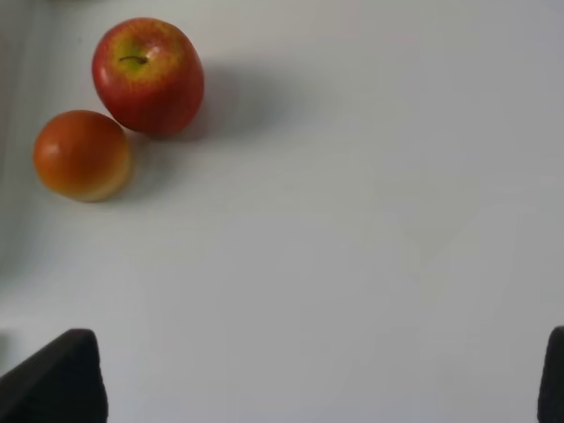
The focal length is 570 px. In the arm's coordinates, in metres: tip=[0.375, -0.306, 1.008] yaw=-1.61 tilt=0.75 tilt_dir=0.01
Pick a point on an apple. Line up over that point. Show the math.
Apple: at (147, 74)
Going straight down, the gripper lands at: (311, 390)
Gap right in the picture: about -0.112 m
Gap up in the picture: about 0.207 m
Picture right, in the arm's axes = (cos(yaw), sin(yaw)) = (cos(-1.61), sin(-1.61)) = (-0.039, -0.999)
Picture up, in the arm's axes = (-sin(yaw), cos(yaw)) = (0.999, -0.039)
Move = gap right * picture right + gap up * picture up = -0.112 * (-0.039, -0.999) + 0.207 * (0.999, -0.039) = (0.211, 0.104) m
New position = tip + move = (0.375, -0.306) + (0.211, 0.104) = (0.586, -0.202) m
Distance to move = sqrt(0.211^2 + 0.104^2) = 0.235 m
Lined up before moving (within 0.02 m)? 0.235 >= 0.02, so no
